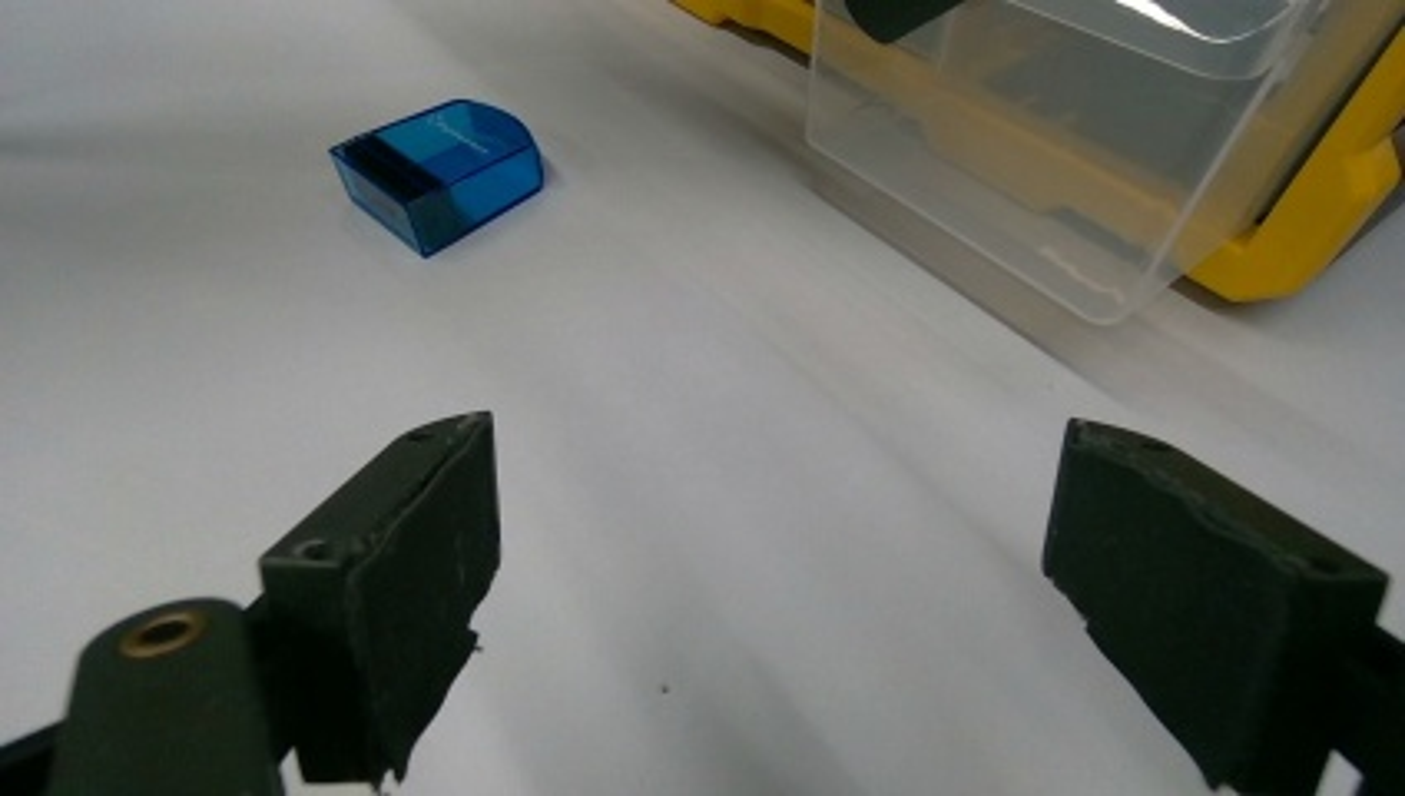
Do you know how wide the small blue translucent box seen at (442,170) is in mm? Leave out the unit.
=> 63
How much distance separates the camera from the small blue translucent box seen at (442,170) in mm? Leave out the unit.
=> 247
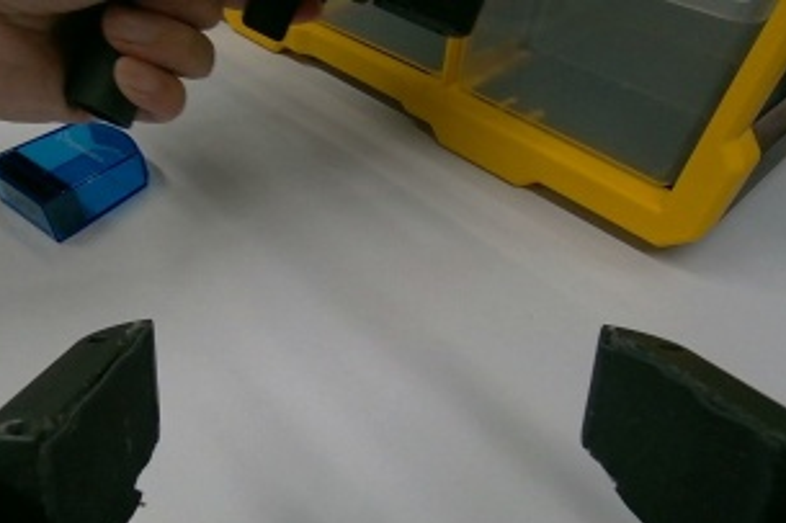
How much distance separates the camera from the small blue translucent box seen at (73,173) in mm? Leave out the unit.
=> 252
